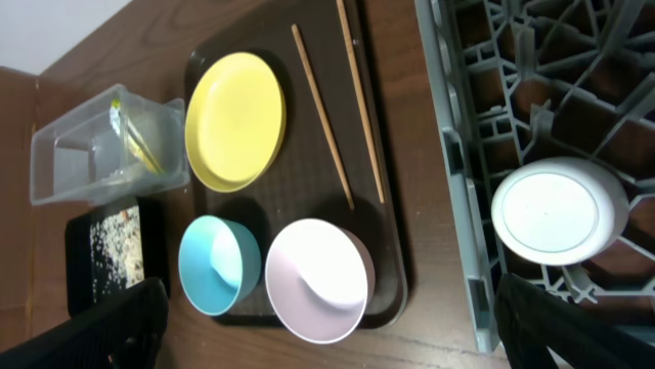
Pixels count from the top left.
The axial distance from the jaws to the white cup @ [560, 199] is 8.5 centimetres.
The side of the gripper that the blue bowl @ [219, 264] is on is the left.
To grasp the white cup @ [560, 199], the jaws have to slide right.
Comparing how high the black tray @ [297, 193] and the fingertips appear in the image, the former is higher.
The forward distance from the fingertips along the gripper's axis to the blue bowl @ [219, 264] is 29.7 centimetres.
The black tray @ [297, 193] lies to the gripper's left.
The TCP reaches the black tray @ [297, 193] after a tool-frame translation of 3.4 centimetres left, 10.5 centimetres down and 28.4 centimetres forward.
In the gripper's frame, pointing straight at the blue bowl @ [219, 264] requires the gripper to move down.
